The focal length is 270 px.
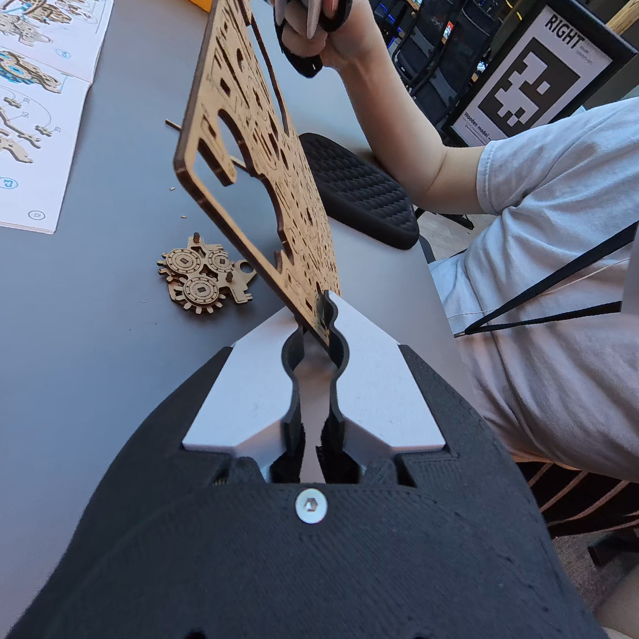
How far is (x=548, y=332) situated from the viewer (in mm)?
294

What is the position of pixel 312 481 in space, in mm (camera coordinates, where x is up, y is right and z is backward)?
(-95, -4, -157)

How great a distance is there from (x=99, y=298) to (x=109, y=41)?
0.268 metres

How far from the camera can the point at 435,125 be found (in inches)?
75.68

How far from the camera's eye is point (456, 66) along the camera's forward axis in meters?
1.823

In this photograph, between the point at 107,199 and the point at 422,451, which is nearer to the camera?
the point at 422,451

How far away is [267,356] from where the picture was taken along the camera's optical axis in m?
0.091

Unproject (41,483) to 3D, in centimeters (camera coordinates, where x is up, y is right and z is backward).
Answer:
(-6.5, -11.0, -10.6)

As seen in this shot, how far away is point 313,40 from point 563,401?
1.432ft

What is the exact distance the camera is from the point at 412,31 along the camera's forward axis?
2699mm

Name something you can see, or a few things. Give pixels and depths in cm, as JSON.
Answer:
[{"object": "grey table", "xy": [69, 345], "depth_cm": 12.9}]

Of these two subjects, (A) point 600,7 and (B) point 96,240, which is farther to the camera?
(A) point 600,7

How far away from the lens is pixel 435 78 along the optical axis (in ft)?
6.563

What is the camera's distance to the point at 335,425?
73mm

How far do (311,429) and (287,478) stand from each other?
3.1 cm

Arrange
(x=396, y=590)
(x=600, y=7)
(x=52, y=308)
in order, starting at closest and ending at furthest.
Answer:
(x=396, y=590) < (x=52, y=308) < (x=600, y=7)

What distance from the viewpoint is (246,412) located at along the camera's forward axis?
0.072 m

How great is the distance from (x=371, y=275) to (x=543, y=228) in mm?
236
